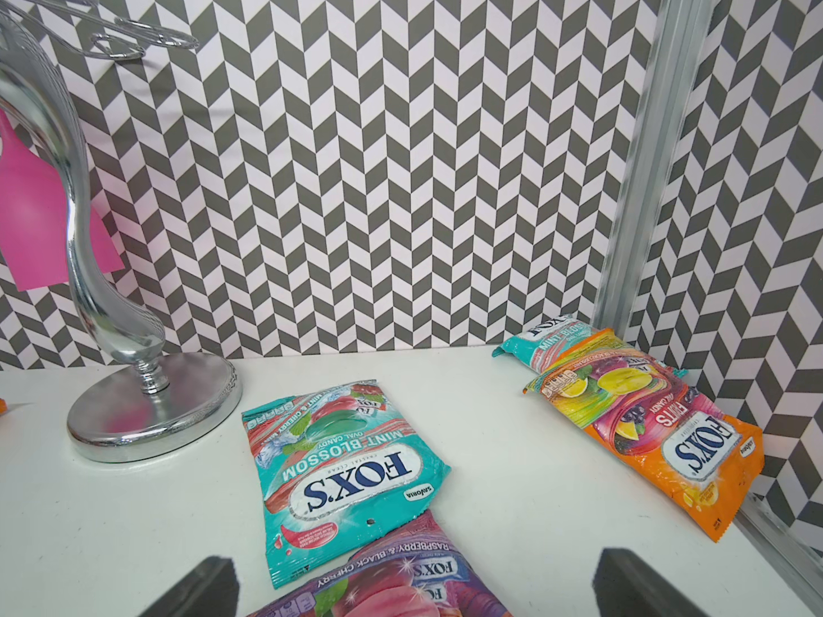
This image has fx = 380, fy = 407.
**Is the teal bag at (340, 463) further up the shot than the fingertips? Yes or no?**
yes

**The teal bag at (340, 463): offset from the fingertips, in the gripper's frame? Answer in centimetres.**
4.1 cm to the left, 11.7 cm down, 16.0 cm forward

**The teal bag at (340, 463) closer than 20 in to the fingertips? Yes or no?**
yes

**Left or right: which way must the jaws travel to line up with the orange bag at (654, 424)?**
right

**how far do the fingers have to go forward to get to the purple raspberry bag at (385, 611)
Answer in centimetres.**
5.3 cm

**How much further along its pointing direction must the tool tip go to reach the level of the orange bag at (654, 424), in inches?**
7.2 in

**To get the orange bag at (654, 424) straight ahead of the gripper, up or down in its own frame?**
down

